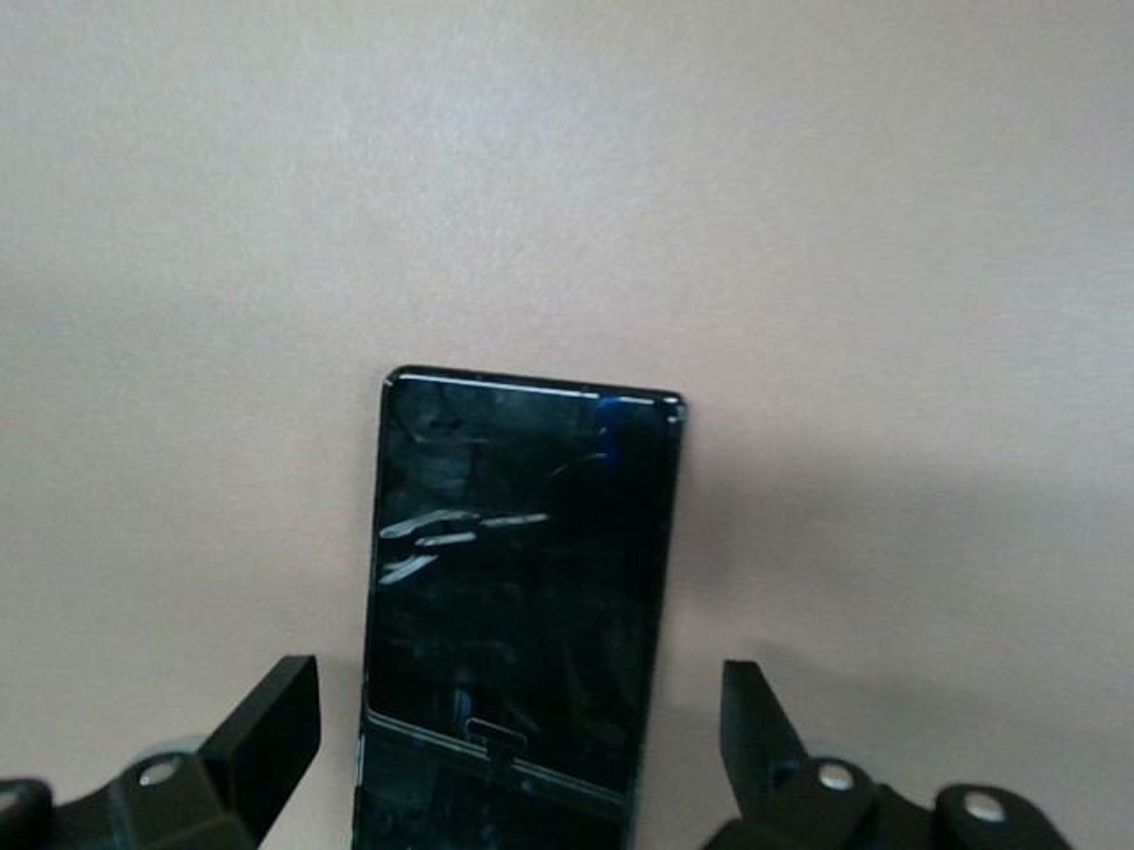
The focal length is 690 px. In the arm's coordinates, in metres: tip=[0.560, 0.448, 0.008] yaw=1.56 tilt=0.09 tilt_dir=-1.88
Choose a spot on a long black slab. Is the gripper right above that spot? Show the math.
Long black slab: pixel (514, 620)
Spot straight below the gripper: (528, 668)
Gap right in the picture ≈ -0.003 m
Gap up in the picture ≈ 0.012 m
Picture right, in the arm's axes = (cos(yaw), sin(yaw)) = (cos(1.56), sin(1.56)) = (0.011, 1.000)
Picture up, in the arm's axes = (-sin(yaw), cos(yaw)) = (-1.000, 0.011)
Move = gap right × picture right + gap up × picture up = -0.003 × (0.011, 1.000) + 0.012 × (-1.000, 0.011) = (-0.012, -0.003) m
New position = tip + move = (0.560, 0.448) + (-0.012, -0.003) = (0.548, 0.445) m
Distance to move = √((-0.012)² + (-0.003)²) = 0.012 m
Lined up (within 0.02 m)? 0.012 < 0.02, so yes
